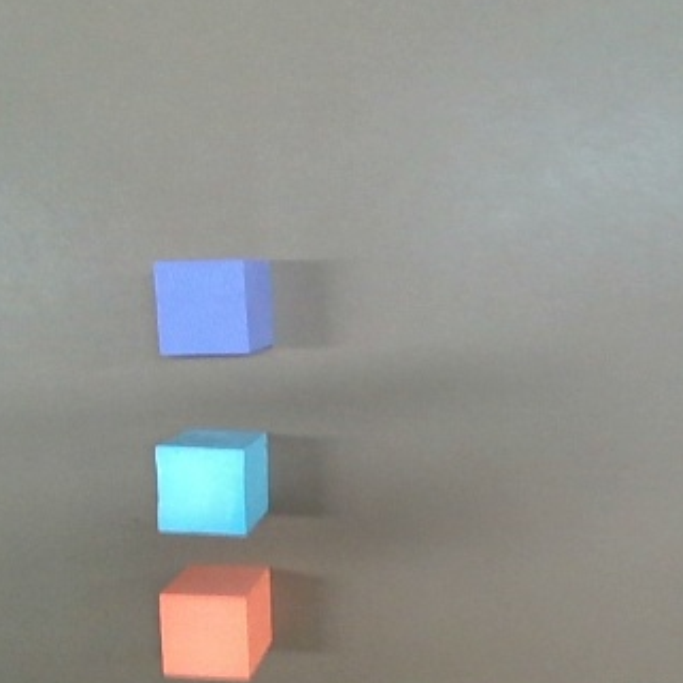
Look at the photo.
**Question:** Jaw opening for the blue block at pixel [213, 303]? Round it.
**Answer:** 0.07 meters

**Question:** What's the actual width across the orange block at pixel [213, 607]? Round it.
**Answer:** 0.08 meters

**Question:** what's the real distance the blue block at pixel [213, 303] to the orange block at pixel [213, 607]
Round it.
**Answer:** 0.21 meters

